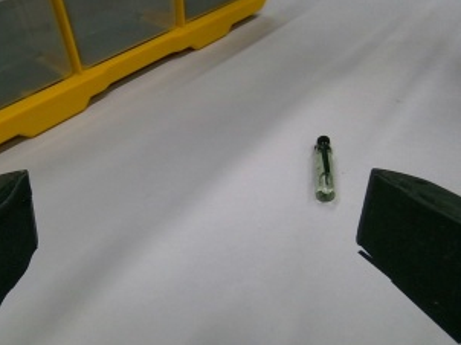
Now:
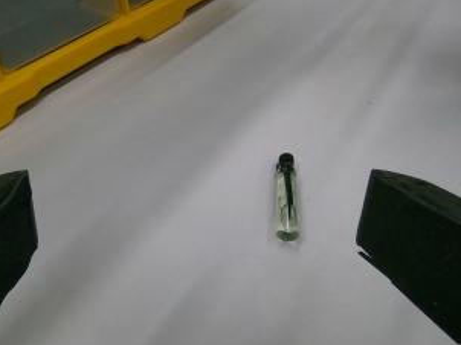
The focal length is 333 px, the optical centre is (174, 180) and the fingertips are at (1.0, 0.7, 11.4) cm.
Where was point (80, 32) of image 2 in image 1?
[143, 39]
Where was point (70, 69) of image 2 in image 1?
[134, 69]
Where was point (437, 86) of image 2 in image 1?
out of view
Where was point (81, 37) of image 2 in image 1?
[144, 43]
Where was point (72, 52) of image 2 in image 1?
[137, 54]
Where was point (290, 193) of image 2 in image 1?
[327, 164]
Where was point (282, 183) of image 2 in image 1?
[320, 157]
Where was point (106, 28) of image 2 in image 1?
[164, 36]
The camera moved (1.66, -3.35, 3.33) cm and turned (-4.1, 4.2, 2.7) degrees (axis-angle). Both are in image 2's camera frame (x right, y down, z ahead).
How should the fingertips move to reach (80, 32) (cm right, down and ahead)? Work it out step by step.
Same point in image 1: (143, 39)
Lens distortion: small
Without the rotation = (143, 39) rotated by (4.1, -4.2, -2.7) degrees = (109, 11)
Disparity in x = 109 - 80 = 29 px
Pixels from centre = 109 - 174 = -65 px
Depth = (focal length · move right - pixels from centre · move ahead) / disparity = (333 · 1.66 - (-65) · 3.33) / 29 = (552.78 - (-216.45)) / 29 = 769.23 / 29 = 26.5 cm
Right of the camera ≈ -7.6 cm
Down from the camera ≈ -11.9 cm
From the fingertips = (right, down, depth) - fingertips = (-7.6, -11.9, 26.5) - (1.0, 0.7, 11.4) = (-8.6, -12.6, 15.1) cm
Would closing now pinch that exact spot? no
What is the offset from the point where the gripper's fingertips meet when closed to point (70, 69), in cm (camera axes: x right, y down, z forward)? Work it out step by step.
Same point in image 1: (134, 69)
Lens distortion: small
Without the rotation = (134, 69) rotated by (4.1, -4.2, -2.7) degrees = (102, 43)
Disparity in x = 102 - 70 = 32 px
Pixels from centre = 102 - 174 = -72 px
Depth = (focal length · move right - pixels from centre · move ahead) / disparity = (333 · 1.66 - (-72) · 3.33) / 32 = (552.78 - (-239.76)) / 32 = 792.54 / 32 = 24.8 cm
Right of the camera = (x - centre x) · depth / focal length = (70 - 174) · 24.8 / 333 = -7.7 cm
Down from the camera = (y - centre y) · depth / focal length = (69 - 180) · 24.8 / 333 = -8.3 cm
From the fingertips = (right, down, depth) - fingertips = (-7.7, -8.3, 24.8) - (1.0, 0.7, 11.4) = (-8.7, -9.0, 13.4) cm
Would closing now pinch that exact spot? no
